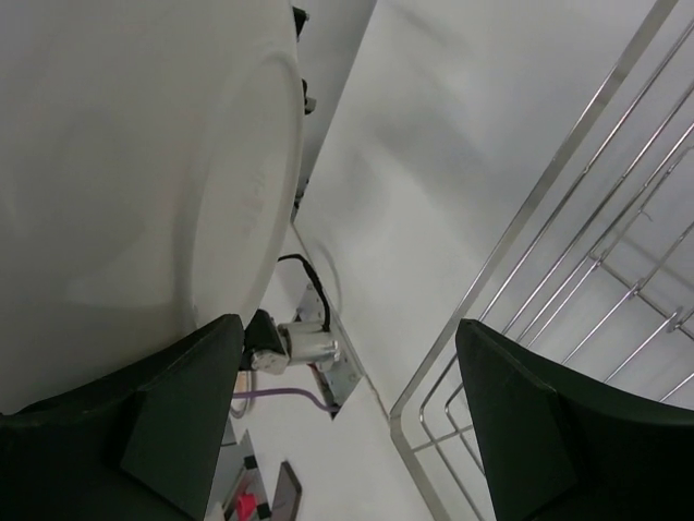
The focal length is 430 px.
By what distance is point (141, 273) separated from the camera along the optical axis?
0.323ft

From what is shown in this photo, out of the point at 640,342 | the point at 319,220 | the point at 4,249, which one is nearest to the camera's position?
the point at 4,249

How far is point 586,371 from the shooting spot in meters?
0.340

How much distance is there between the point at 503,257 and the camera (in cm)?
40.8

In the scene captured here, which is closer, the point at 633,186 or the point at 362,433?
the point at 633,186

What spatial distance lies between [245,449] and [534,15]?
1.027 meters

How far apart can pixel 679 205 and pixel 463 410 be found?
0.904 ft

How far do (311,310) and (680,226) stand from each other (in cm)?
53.3

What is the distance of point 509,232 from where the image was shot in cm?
39.6

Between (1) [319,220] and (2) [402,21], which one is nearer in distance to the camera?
(2) [402,21]

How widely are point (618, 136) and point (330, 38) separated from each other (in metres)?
0.522

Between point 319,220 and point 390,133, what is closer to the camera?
point 390,133

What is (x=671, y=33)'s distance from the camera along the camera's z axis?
290 mm

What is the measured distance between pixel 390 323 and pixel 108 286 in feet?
1.586

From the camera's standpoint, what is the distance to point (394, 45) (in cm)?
55.0

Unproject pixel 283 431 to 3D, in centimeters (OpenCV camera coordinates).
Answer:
(-12.5, 33.9, 84.6)

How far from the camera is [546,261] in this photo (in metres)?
0.371

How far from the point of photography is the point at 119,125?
0.083 meters

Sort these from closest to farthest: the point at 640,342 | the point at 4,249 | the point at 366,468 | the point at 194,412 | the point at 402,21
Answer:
1. the point at 4,249
2. the point at 194,412
3. the point at 640,342
4. the point at 402,21
5. the point at 366,468

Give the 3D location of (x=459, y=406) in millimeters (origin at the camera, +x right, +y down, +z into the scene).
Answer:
(121, 156, 455)

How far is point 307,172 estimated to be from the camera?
2.803 feet

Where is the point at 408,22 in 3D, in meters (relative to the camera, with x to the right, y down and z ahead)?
(0.076, -0.295, 0.529)

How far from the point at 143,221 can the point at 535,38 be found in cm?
39.9
